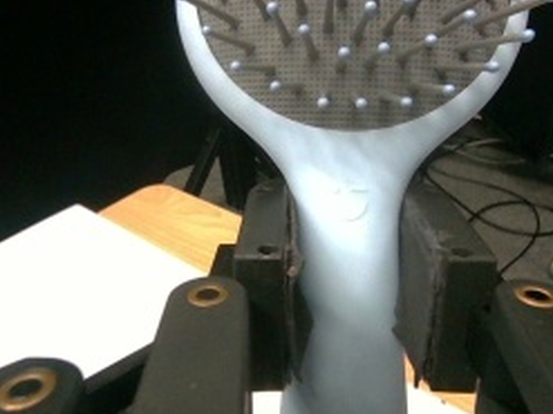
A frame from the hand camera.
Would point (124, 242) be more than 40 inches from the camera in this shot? no
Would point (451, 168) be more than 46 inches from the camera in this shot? yes
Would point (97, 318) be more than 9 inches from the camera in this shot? yes
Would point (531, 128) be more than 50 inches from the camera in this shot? yes
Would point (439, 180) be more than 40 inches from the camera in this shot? yes
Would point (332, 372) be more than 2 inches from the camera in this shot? yes
